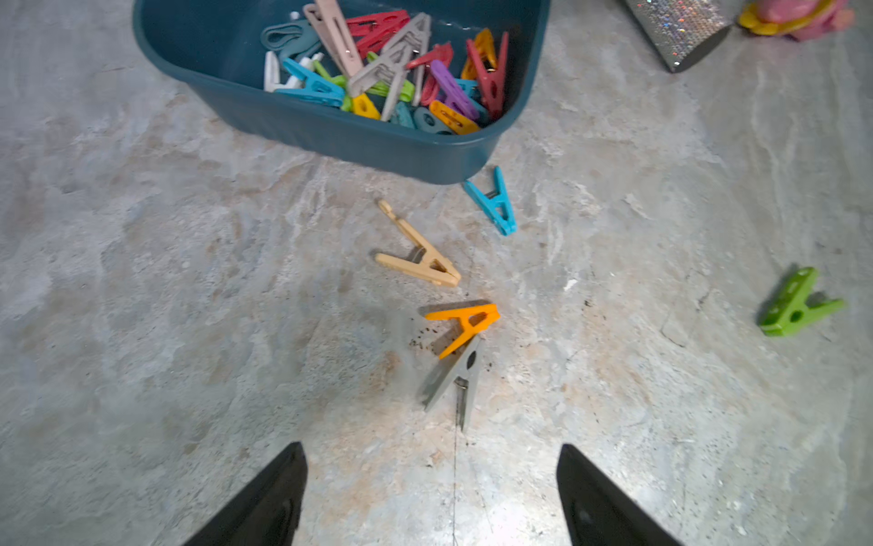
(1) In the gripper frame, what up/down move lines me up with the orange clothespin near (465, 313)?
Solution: Down: 2.3 centimeters.
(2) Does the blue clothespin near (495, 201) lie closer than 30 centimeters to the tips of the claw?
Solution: Yes.
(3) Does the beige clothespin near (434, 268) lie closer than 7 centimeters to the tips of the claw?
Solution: No.
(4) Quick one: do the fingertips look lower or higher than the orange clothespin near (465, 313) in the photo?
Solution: Lower.
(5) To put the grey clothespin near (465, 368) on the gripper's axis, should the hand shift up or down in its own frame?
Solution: Down.
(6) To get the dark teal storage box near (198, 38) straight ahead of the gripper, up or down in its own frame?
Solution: Up.
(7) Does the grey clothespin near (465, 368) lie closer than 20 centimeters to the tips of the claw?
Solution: Yes.
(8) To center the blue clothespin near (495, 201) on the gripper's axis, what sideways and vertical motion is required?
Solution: Right: 4.7 centimeters / up: 3.4 centimeters.
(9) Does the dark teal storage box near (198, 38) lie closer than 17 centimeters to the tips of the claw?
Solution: No.
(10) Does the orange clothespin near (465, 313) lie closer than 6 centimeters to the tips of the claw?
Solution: No.
